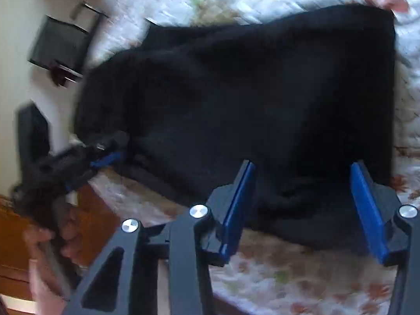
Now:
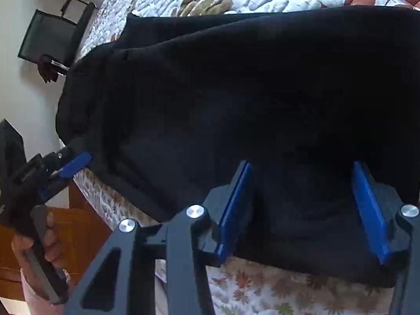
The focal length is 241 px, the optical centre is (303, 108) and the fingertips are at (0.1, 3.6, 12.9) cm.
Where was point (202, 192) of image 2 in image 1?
[212, 181]
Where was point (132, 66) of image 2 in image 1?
[152, 69]
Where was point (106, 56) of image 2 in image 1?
[125, 61]
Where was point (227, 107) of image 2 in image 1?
[234, 104]
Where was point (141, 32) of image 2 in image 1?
[157, 38]
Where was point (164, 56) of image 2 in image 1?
[180, 59]
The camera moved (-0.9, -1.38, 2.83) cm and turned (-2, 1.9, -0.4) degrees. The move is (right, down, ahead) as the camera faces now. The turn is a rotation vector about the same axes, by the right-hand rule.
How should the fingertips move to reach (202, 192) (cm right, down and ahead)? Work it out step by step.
Same point in image 1: (212, 181)
Lens distortion: too large to triangulate
Depth ≈ 14.3 cm
Right of the camera ≈ -6.7 cm
Down from the camera ≈ 5.5 cm
From the fingertips = (right, down, depth) - fingertips = (-6.7, 5.5, 14.3) - (0.1, 3.6, 12.9) = (-6.8, 1.9, 1.4) cm
Between the fingers? no
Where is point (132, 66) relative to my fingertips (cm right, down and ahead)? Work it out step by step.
Same point in image 1: (152, 69)
Lens distortion: too large to triangulate
Depth ≈ 17.4 cm
Right of the camera ≈ -15.3 cm
Down from the camera ≈ -3.8 cm
From the fingertips = (right, down, depth) - fingertips = (-15.3, -3.8, 17.4) - (0.1, 3.6, 12.9) = (-15.4, -7.4, 4.5) cm
Between the fingers? no
